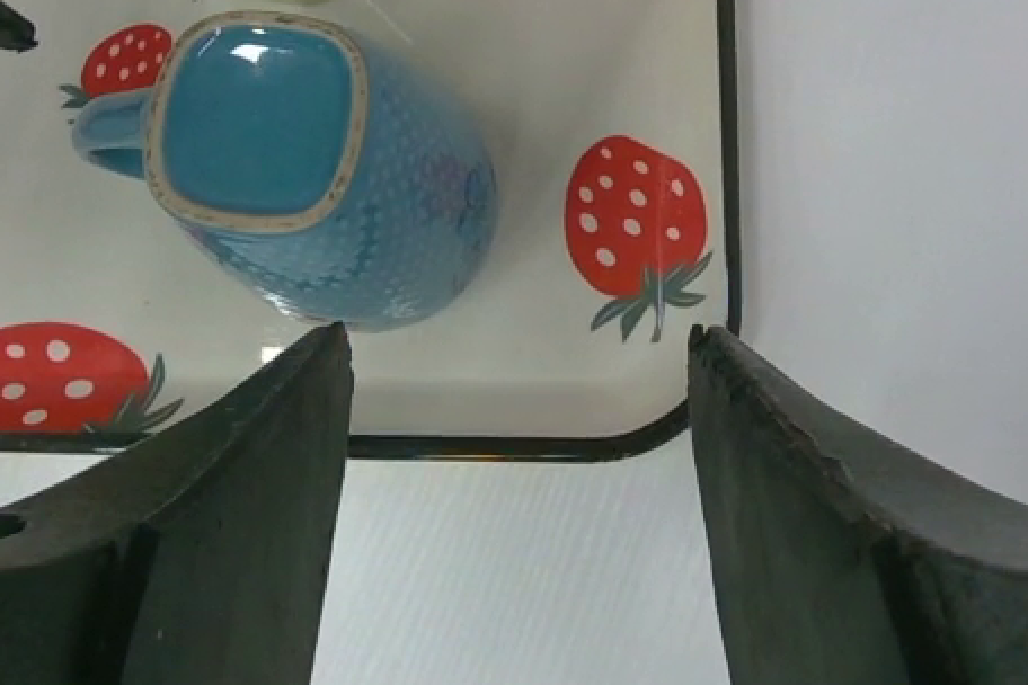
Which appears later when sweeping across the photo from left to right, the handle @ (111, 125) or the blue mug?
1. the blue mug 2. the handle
1
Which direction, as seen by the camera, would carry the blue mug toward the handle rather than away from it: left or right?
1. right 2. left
2
